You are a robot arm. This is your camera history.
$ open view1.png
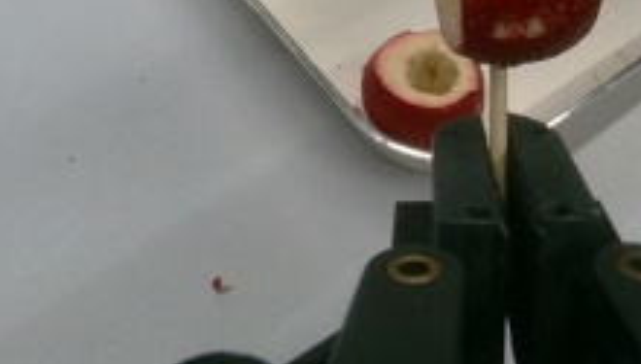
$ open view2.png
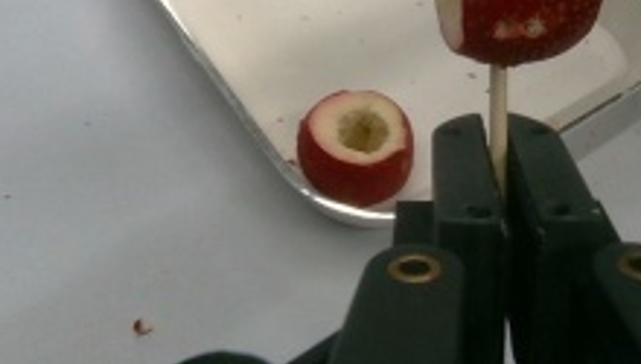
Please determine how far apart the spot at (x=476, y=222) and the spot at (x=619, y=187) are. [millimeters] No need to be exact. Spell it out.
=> One hundred thirty-four millimetres.
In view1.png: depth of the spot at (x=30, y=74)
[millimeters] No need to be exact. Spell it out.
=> One hundred seventy-four millimetres.
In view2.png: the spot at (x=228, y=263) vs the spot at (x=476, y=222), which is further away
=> The spot at (x=228, y=263).
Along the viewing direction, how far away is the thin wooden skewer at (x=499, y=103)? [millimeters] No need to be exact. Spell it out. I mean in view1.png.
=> Eighty-five millimetres.
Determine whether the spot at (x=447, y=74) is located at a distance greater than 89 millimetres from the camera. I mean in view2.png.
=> Yes.
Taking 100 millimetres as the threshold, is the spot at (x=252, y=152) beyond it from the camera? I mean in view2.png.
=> Yes.
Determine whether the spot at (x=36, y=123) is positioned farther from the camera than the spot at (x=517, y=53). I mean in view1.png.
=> Yes.
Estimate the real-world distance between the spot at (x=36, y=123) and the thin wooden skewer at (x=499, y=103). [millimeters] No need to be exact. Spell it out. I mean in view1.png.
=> One hundred twenty-four millimetres.
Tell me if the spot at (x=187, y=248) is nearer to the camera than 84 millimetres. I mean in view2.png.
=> No.
